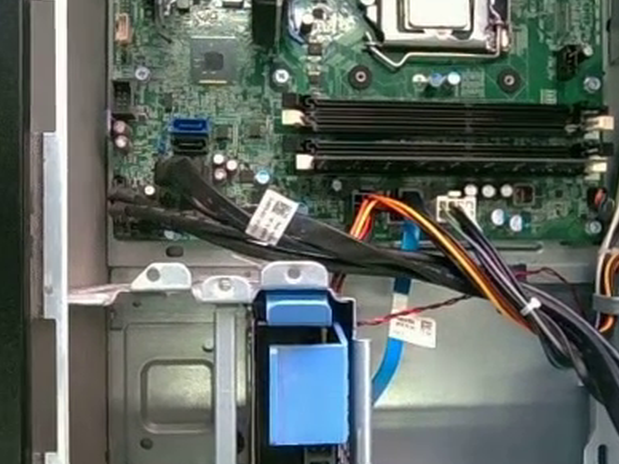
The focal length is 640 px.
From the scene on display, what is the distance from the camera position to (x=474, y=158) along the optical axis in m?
0.29

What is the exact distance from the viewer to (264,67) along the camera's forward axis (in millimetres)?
307

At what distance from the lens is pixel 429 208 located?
291mm

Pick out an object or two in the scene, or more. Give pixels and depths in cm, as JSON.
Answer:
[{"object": "motherboard", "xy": [362, 35], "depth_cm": 31.3}, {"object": "disk", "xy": [307, 393], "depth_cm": 16.3}, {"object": "metal drive cage", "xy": [173, 404], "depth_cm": 30.9}]

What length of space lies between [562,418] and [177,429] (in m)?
0.20

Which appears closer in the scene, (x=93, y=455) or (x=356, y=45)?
(x=93, y=455)

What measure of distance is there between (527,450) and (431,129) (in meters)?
0.17

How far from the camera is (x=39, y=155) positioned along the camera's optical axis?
148 millimetres

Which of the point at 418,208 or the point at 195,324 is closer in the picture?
the point at 418,208

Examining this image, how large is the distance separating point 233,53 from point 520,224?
0.16 metres

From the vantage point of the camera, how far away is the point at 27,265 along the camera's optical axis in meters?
0.14

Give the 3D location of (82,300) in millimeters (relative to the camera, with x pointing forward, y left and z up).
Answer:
(158, 58, -17)

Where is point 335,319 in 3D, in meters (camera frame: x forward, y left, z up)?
(0.171, -0.007, -0.024)

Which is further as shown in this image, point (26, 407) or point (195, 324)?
point (195, 324)

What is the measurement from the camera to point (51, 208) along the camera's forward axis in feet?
0.49

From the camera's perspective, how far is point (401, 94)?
313 millimetres

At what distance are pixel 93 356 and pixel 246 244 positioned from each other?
93 mm

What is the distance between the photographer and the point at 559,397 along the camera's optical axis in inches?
13.11
